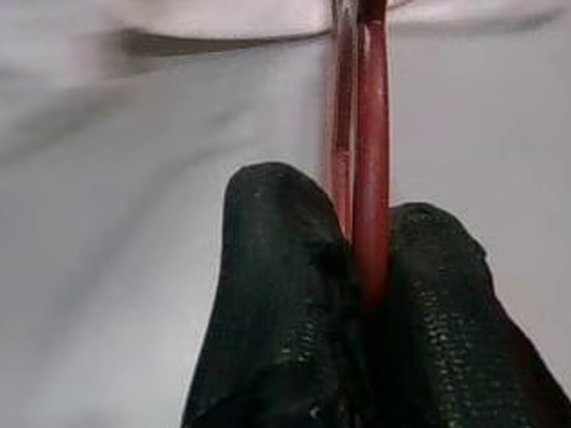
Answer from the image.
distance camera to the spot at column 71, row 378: 201 mm
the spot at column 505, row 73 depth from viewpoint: 288 mm
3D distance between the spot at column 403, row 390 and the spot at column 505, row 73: 246 mm
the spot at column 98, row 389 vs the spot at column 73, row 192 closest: the spot at column 98, row 389
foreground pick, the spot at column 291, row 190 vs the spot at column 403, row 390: the spot at column 403, row 390
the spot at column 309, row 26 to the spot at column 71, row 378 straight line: 179 mm
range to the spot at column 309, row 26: 311 mm
